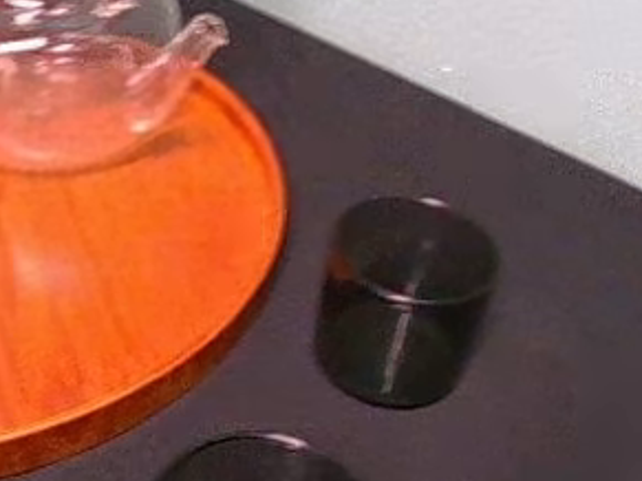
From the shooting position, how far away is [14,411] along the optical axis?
1.015ft

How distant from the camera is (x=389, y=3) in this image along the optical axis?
0.556 meters

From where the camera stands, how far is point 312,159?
1.555 feet

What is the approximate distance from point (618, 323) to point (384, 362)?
136mm

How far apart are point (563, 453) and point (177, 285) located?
0.569 ft

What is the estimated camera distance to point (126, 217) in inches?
16.04

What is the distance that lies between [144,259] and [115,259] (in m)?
0.013

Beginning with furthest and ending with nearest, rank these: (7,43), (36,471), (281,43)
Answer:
(281,43) > (7,43) > (36,471)

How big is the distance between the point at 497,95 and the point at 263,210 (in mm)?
191

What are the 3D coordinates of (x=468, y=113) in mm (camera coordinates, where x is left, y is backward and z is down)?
(-88, -534, -75)

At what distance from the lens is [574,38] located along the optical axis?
0.493m

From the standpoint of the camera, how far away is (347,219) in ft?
1.119

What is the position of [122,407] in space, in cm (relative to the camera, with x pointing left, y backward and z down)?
(7.1, -30.5, 6.0)

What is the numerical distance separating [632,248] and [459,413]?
16.0 cm

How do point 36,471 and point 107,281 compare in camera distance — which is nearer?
point 36,471

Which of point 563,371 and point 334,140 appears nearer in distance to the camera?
point 563,371

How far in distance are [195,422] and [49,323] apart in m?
0.076

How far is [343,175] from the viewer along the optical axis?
466mm

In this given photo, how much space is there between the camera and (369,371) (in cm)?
33.0

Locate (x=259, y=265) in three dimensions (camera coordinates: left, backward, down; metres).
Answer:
(0.028, -0.391, 0.012)

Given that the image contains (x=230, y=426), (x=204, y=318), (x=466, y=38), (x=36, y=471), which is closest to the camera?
(x=36, y=471)

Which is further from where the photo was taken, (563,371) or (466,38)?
(466,38)

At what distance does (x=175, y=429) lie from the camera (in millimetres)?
319
